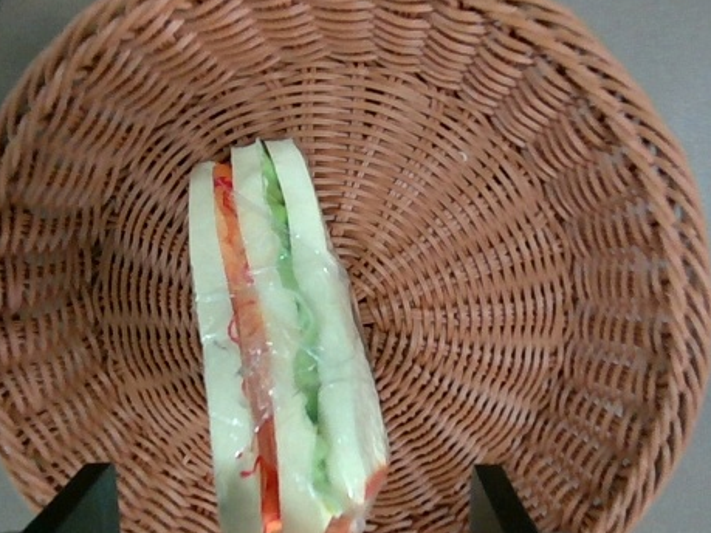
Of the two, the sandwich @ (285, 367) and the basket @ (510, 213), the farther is the basket.
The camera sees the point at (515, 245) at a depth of 25.8 centimeters.
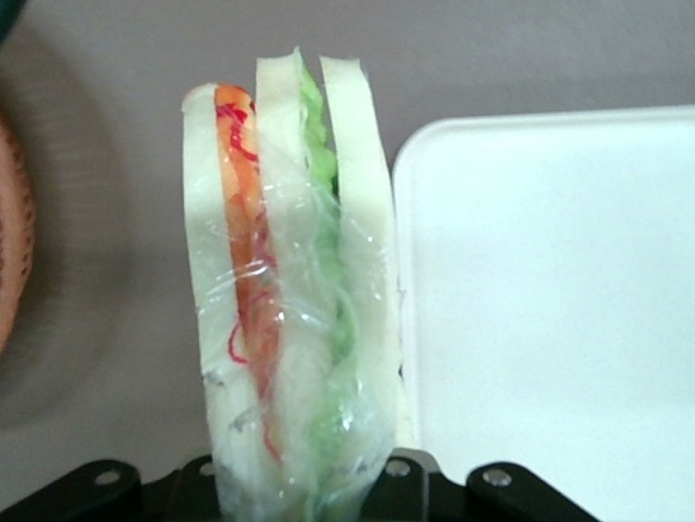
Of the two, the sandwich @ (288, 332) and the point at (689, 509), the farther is the point at (689, 509).
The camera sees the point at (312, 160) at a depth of 13.5 centimeters.
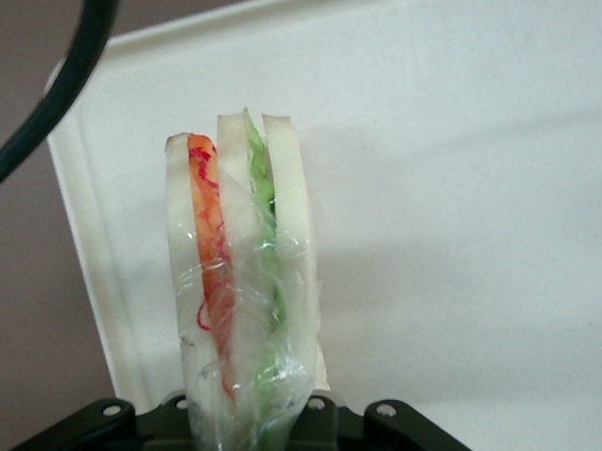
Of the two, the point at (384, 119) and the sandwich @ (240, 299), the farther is the point at (384, 119).
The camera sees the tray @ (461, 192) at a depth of 19.4 centimeters.
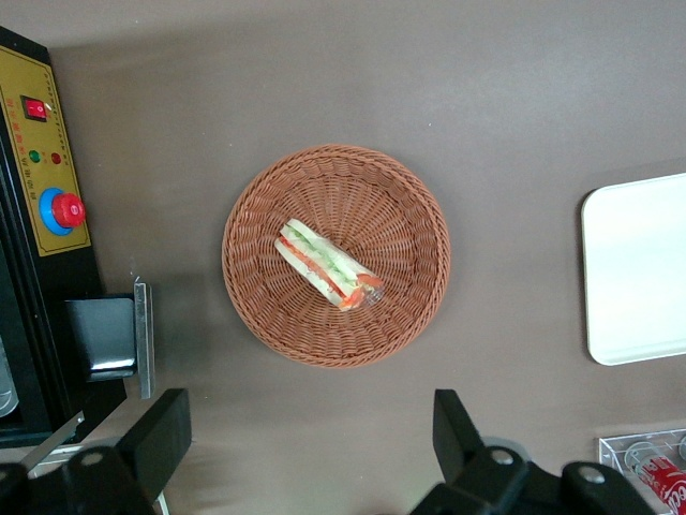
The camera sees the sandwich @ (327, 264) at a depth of 48.7 centimeters.
